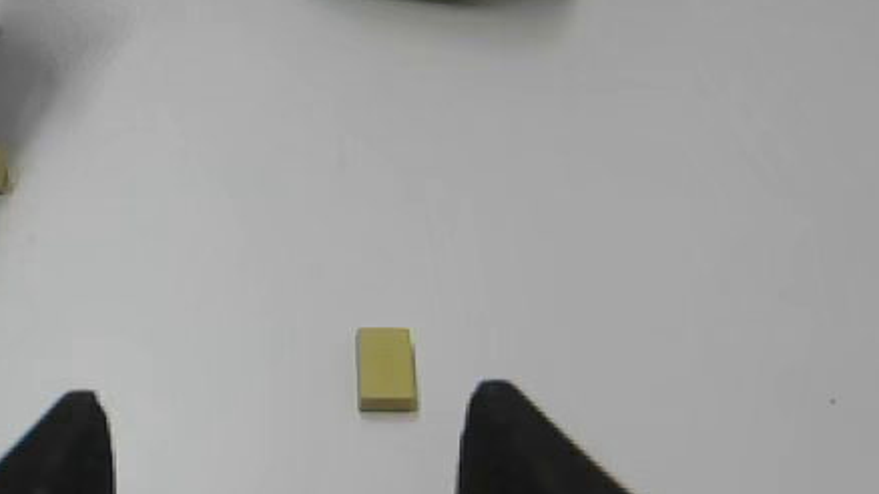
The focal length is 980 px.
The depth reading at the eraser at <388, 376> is 15 in.
